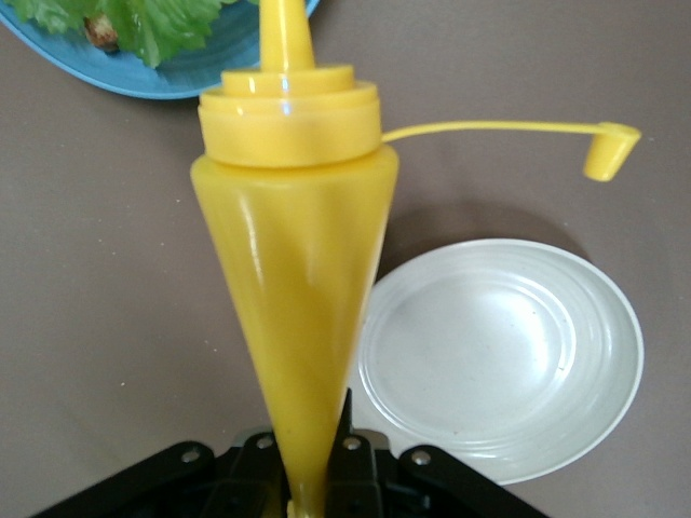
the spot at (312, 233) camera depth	3.6 inches
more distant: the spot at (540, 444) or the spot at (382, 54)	The spot at (540, 444)
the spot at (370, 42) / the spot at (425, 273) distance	5.3 inches
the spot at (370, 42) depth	8.9 inches
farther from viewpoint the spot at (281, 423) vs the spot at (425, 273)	The spot at (425, 273)
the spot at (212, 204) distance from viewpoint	3.7 inches
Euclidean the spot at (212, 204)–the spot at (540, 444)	12.1 inches
